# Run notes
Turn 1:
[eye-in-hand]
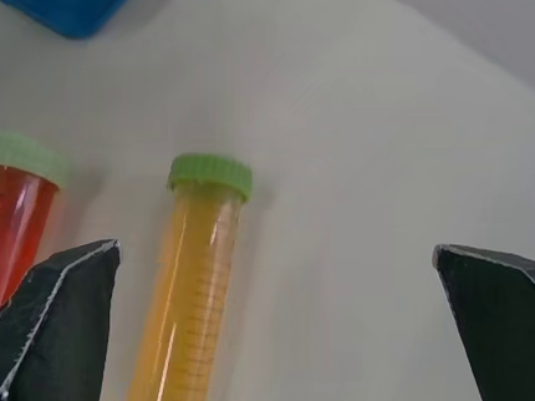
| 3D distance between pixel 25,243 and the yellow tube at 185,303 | 6.4cm |
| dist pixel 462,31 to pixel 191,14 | 15.9cm |
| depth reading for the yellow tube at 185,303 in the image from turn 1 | 18.3cm |
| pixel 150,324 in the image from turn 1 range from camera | 18.5cm |
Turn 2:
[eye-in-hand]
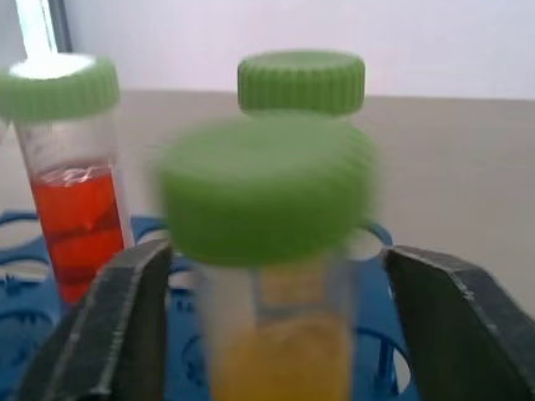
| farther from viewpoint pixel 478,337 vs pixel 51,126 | pixel 51,126 |
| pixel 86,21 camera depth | 89.4cm |
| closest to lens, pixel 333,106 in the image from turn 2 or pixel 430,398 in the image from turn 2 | pixel 430,398 in the image from turn 2 |
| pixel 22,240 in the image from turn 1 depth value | 17.6cm |
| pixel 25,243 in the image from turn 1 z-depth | 17.7cm |
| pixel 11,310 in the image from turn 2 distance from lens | 16.0cm |
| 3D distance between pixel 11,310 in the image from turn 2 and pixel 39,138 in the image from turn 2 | 6.1cm |
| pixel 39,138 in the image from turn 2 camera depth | 14.1cm |
